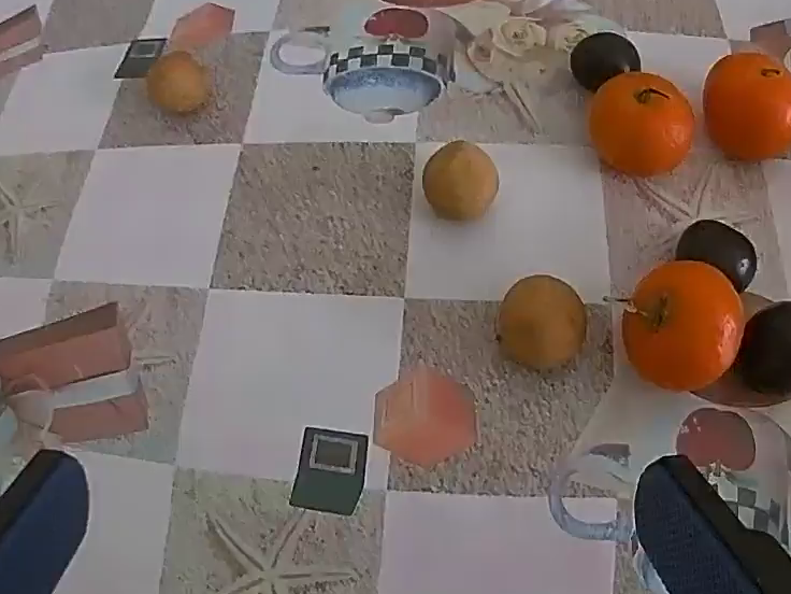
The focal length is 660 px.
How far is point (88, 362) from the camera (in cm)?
21.7
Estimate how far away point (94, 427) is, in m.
0.205
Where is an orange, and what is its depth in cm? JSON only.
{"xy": [680, 323], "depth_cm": 16.2}
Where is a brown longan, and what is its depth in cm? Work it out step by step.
Pixel: (541, 320)
Edges: (542, 274), (542, 371)
Apparent size = 371 - 274 = 97 px
Actual size ≈ 2.8 cm
Depth = focal length × actual size / apparent size = 660 × 2.8 / 97 = 19.1 cm
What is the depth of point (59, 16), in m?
0.309
